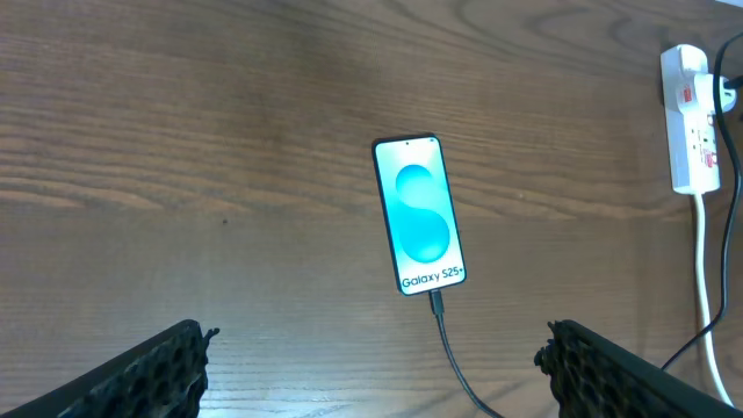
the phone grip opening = 3 inches.
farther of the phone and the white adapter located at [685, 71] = The white adapter.
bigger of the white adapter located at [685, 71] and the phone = The white adapter.
